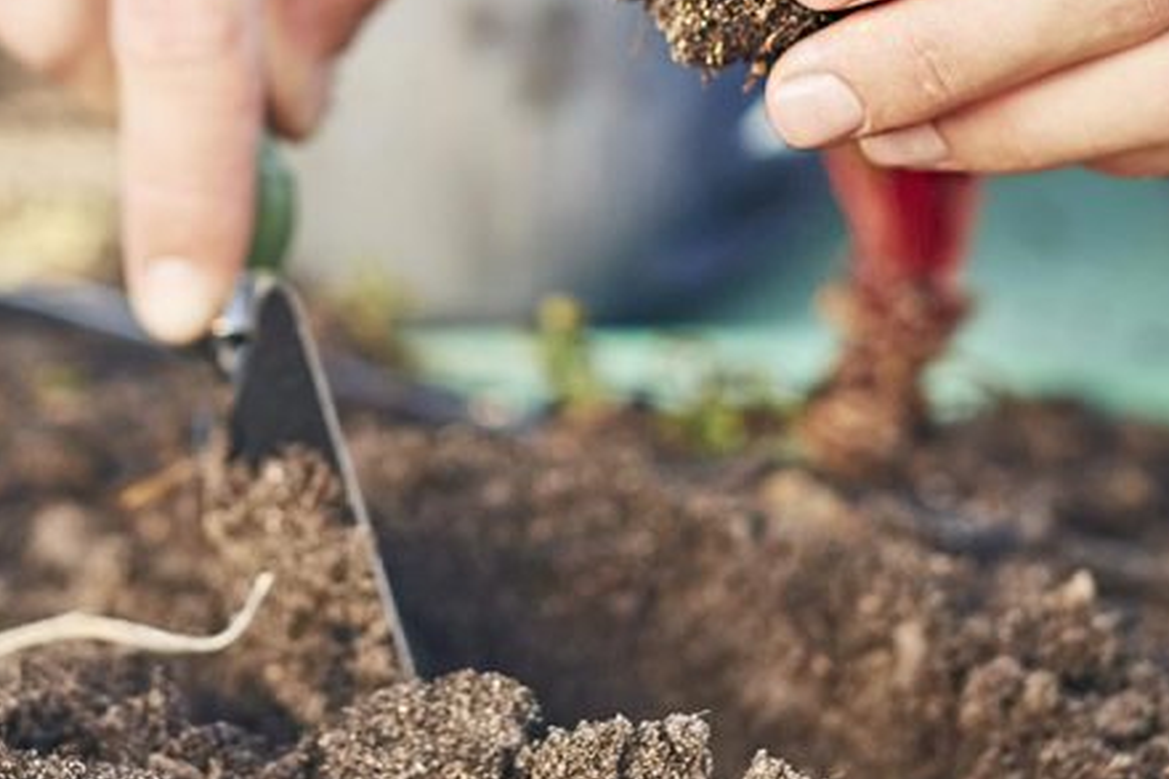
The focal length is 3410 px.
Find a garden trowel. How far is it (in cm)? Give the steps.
Location: (293, 381)
Edge pixels: (267, 144), (407, 673)
Apparent size = √((407 - 267)² + (673 - 144)²) = 547 px
Actual size ≈ 9.2 cm
Depth = focal length × actual size / apparent size = 3410 × 9.2 / 547 = 57.4 cm
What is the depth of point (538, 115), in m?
0.93
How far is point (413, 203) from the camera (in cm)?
93.5
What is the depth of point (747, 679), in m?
0.57
